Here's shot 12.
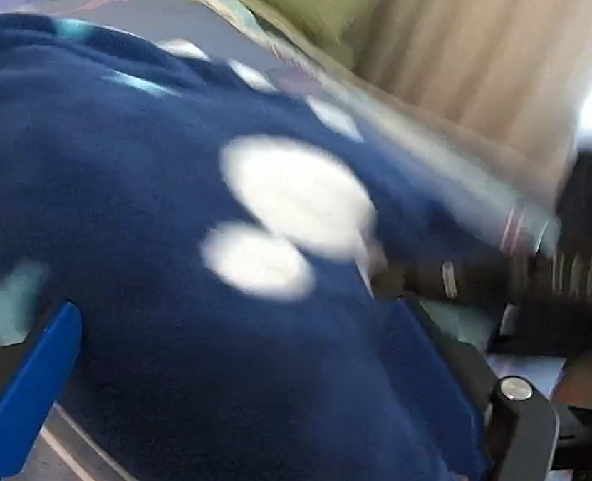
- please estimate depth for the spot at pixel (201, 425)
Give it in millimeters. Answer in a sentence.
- The picture puts the spot at pixel (201, 425) at a depth of 104 mm.
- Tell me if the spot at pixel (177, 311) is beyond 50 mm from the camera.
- Yes
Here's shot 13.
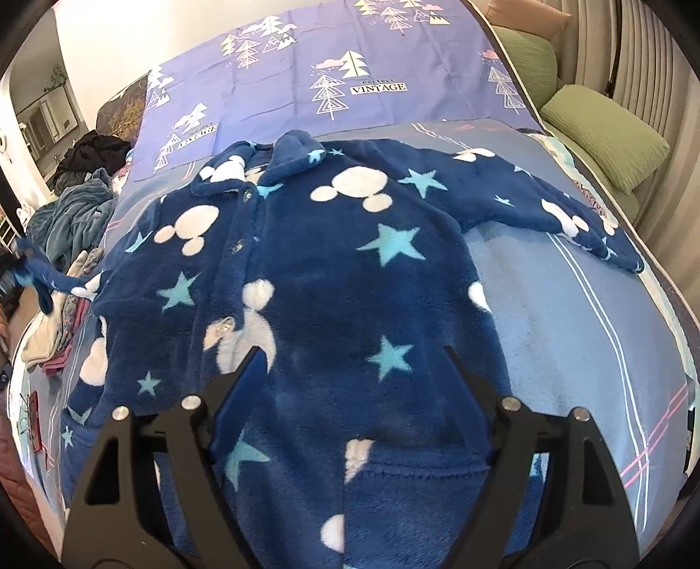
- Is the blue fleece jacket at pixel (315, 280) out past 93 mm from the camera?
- Yes
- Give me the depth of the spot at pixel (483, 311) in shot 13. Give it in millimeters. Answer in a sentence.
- The spot at pixel (483, 311) in shot 13 has a depth from the camera of 165 mm.
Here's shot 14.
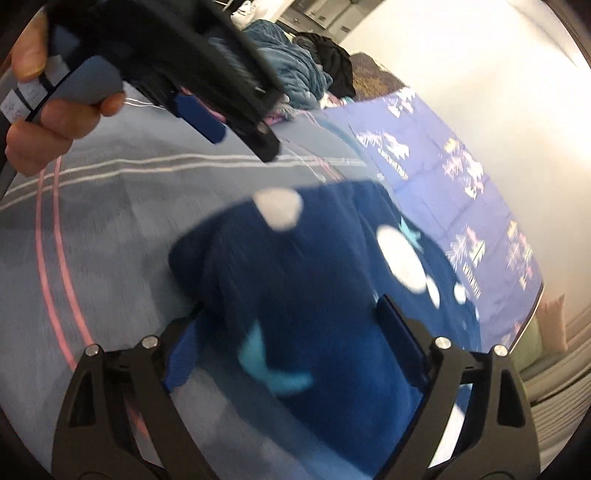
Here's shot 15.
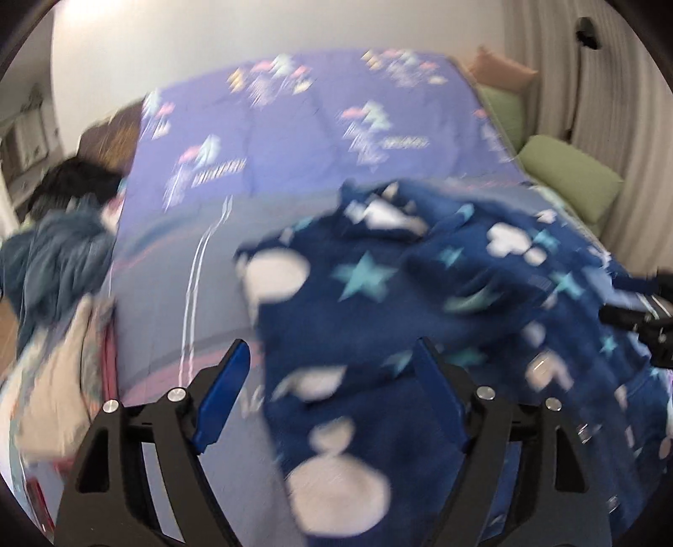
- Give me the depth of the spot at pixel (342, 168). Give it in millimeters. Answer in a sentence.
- Looking through the camera, the spot at pixel (342, 168) is about 668 mm away.
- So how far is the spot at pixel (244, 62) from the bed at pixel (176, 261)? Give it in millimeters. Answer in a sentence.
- distance from the spot at pixel (244, 62) to the bed at pixel (176, 261) is roughly 1023 mm
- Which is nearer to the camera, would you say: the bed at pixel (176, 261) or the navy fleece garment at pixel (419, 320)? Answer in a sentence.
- Of the two, the bed at pixel (176, 261) and the navy fleece garment at pixel (419, 320), the one nearest the camera is the navy fleece garment.
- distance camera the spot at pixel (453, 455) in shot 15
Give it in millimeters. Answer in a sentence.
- The camera's distance to the spot at pixel (453, 455) in shot 15 comes out to 122 mm.
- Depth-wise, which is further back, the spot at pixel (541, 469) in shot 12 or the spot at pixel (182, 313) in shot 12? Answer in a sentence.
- From the camera's viewpoint, the farther of the spot at pixel (541, 469) in shot 12 and the spot at pixel (182, 313) in shot 12 is the spot at pixel (182, 313) in shot 12.
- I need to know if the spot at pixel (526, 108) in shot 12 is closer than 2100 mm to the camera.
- Yes
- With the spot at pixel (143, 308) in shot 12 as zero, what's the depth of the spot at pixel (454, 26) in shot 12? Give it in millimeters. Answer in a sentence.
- Behind the spot at pixel (143, 308) in shot 12, at a greater camera distance, sits the spot at pixel (454, 26) in shot 12, by 954 mm.
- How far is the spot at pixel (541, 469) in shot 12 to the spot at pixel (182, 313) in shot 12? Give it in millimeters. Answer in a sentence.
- Going straight from the spot at pixel (541, 469) in shot 12 to the spot at pixel (182, 313) in shot 12 covers 90 mm.
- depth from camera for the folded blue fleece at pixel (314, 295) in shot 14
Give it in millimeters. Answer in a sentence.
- The z-distance from the camera to the folded blue fleece at pixel (314, 295) in shot 14 is 93 mm.
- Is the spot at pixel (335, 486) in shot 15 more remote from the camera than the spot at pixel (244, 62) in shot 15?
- No
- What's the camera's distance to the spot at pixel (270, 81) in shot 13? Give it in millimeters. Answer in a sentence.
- The camera is separated from the spot at pixel (270, 81) in shot 13 by 684 mm.
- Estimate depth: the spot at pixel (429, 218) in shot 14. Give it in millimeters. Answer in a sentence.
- The spot at pixel (429, 218) in shot 14 sits 741 mm from the camera.
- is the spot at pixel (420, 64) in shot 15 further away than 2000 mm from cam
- No
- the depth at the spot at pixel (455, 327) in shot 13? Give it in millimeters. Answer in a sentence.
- The z-distance from the camera to the spot at pixel (455, 327) in shot 13 is 167 mm.
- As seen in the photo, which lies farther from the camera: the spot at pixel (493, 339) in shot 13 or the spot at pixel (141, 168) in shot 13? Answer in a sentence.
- From the camera's viewpoint, the farther of the spot at pixel (493, 339) in shot 13 and the spot at pixel (141, 168) in shot 13 is the spot at pixel (141, 168) in shot 13.
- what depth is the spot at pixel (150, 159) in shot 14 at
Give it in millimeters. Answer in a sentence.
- The camera's distance to the spot at pixel (150, 159) in shot 14 comes out to 142 mm.
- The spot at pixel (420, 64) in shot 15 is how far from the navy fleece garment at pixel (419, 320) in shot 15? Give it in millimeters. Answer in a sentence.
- The estimated distance from the spot at pixel (420, 64) in shot 15 to the navy fleece garment at pixel (419, 320) in shot 15 is 1261 mm.
